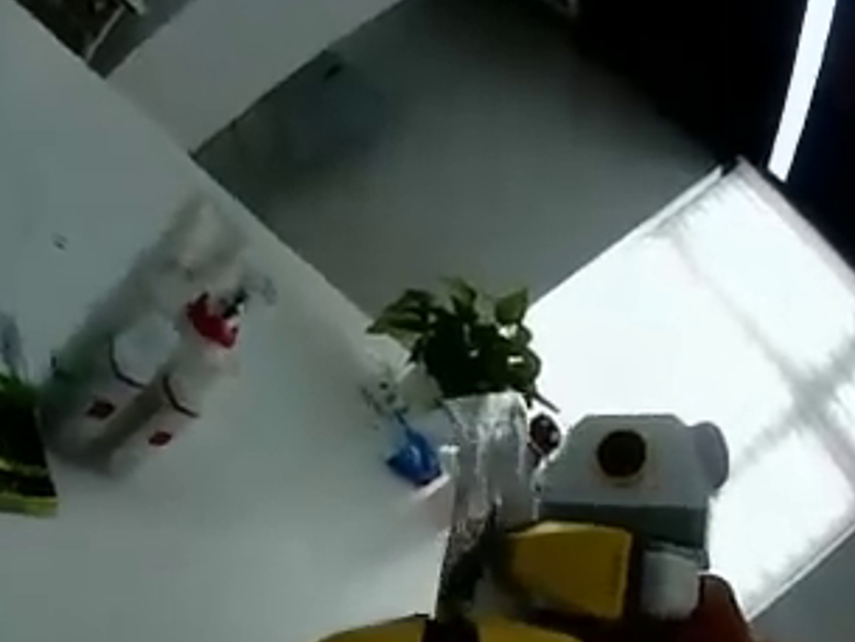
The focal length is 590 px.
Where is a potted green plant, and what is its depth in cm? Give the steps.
Pixel: (466, 337)
Edge pixels: (390, 337), (530, 341)
Size in pixels = √((530 − 390)² + (341 − 337)²) = 140 px
Real size ≈ 29.6 cm
Distance = focal length × real size ÷ size in pixels = 590 × 29.6 ÷ 140 = 124.7 cm
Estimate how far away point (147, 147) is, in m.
0.877
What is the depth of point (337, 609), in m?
0.509
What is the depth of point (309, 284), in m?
1.386
